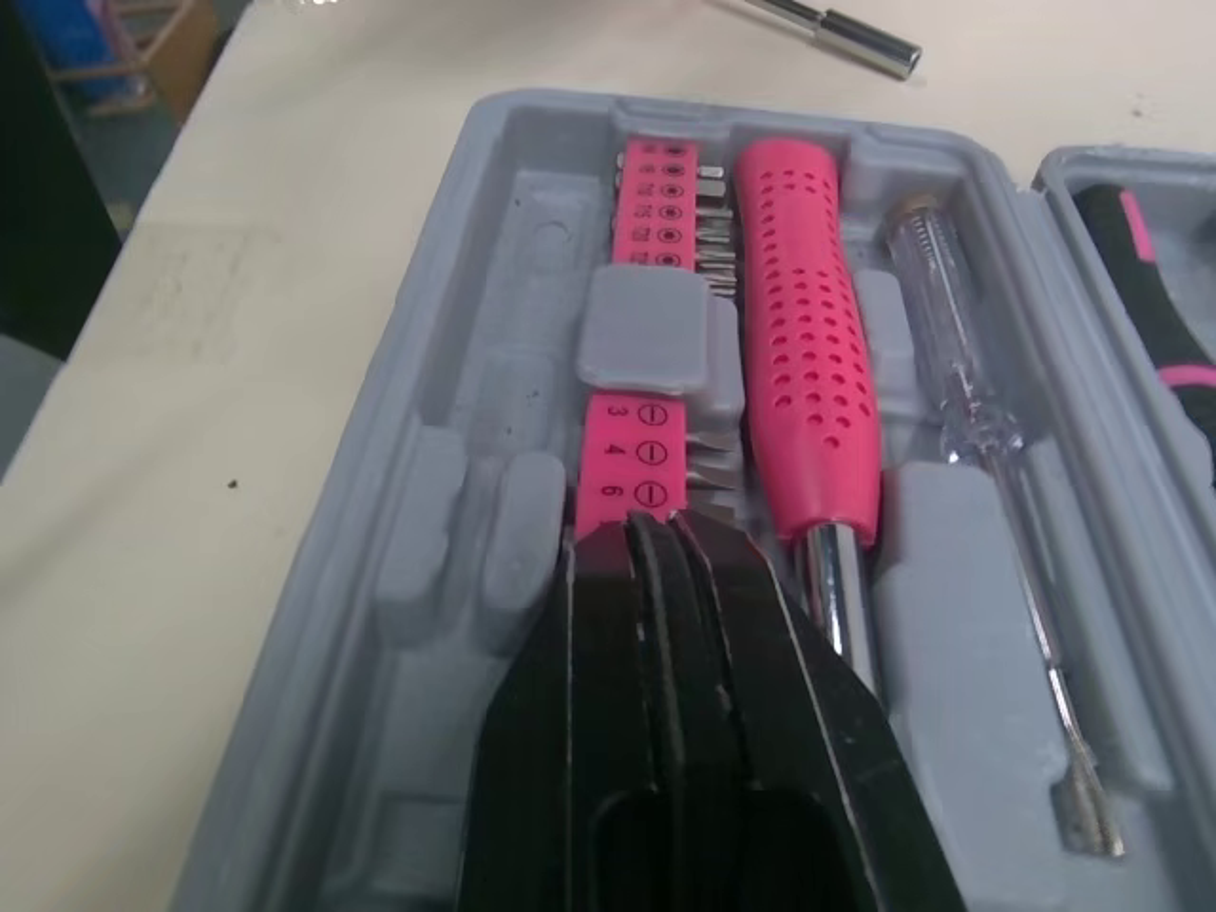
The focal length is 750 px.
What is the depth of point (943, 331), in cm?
14.3
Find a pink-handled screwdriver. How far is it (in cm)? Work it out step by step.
Pixel: (808, 363)
Edges: (749, 423), (876, 413)
Size in pixels = √((876 - 749)² + (423 - 413)²) = 127 px
Physical size ≈ 2.0 cm
Depth = focal length · physical size / size in pixels = 750 · 2.0 / 127 = 11.8 cm
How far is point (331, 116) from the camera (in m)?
0.20
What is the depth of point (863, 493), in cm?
11.2
